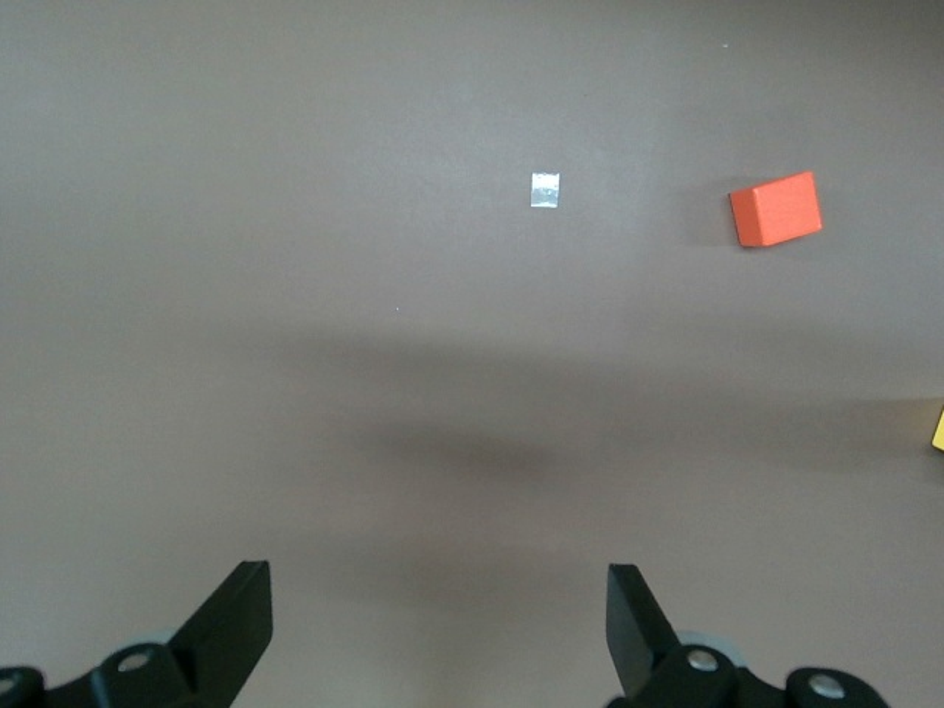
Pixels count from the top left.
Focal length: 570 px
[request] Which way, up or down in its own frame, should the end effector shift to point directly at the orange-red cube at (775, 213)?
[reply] up
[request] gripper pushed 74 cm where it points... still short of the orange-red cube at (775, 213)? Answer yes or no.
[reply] no
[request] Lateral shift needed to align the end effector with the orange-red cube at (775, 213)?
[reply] right by 25.8 cm
